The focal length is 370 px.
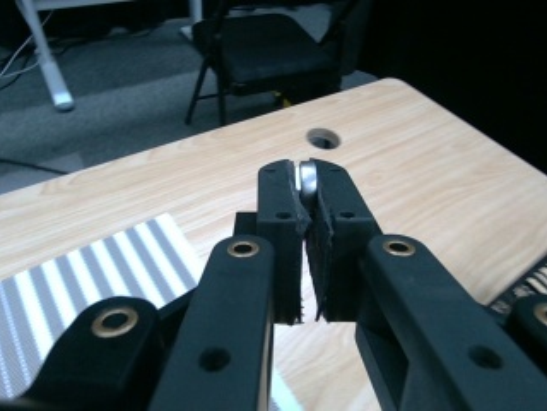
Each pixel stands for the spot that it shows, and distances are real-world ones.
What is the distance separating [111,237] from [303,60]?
37.84 inches

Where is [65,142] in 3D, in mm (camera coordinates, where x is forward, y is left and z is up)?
(1436, 803, 242)

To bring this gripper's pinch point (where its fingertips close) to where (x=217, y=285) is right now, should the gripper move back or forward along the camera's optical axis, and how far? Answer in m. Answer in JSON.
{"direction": "back", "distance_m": 0.042}

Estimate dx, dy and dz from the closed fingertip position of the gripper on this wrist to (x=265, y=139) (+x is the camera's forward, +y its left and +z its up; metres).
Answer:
(0.403, 0.016, 0.086)

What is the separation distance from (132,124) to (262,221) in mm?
1617

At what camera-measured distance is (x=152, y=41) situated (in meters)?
2.052

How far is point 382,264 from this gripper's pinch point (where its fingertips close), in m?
0.042

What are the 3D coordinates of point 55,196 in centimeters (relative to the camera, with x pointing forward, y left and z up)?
(40.4, 23.7, 1.0)

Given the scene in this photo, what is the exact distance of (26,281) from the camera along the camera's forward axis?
33.5 centimetres

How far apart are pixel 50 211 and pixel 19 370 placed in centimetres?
16.4

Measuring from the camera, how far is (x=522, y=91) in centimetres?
107.5

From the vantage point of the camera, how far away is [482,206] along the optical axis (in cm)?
47.1

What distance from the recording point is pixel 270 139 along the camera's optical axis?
1.681ft

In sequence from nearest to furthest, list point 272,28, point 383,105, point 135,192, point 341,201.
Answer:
point 341,201 → point 135,192 → point 383,105 → point 272,28

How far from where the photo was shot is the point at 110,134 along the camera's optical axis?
1.498 m

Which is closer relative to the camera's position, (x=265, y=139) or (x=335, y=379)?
(x=335, y=379)

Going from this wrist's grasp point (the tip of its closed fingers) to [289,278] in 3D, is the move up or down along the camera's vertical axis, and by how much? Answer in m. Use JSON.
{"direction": "down", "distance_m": 0.022}

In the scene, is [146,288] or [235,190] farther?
[235,190]

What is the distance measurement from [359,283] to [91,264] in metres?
0.330

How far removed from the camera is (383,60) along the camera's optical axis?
1.557m

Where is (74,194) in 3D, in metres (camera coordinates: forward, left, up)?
(0.409, 0.219, 0.012)

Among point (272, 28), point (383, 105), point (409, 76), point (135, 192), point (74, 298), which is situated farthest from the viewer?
point (409, 76)

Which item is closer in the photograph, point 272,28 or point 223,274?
point 223,274

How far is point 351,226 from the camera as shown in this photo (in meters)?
0.084

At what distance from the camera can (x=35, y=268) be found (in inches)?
13.55

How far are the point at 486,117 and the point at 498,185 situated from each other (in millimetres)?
837

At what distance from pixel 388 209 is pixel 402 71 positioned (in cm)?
123.0
